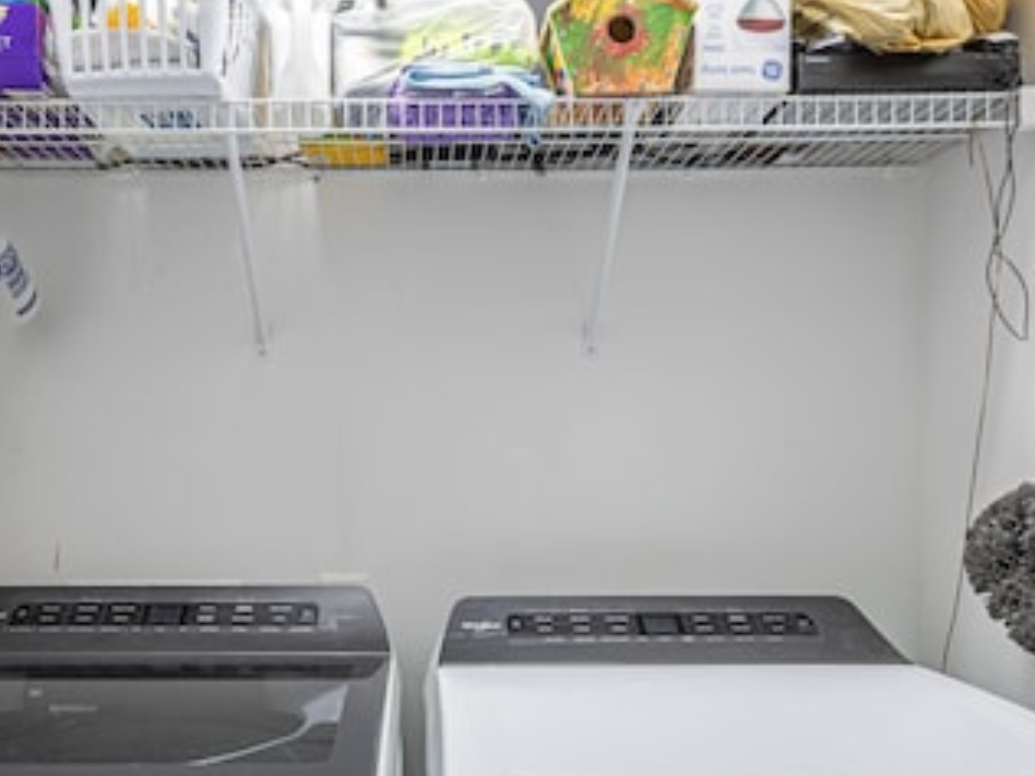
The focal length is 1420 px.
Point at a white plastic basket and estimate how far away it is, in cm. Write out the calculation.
Location: (152, 27)
Endpoints: (54, 11), (257, 40)
Apparent span = sqrt((257 - 54)^2 + (40 - 11)^2) = 205 px
Physical span: about 24.0 cm
Depth = focal length * physical span / apparent span = 1420 * 24.0 / 205 = 166.2 cm
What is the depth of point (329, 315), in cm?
214.6
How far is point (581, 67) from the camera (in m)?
1.736
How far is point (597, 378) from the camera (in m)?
2.143
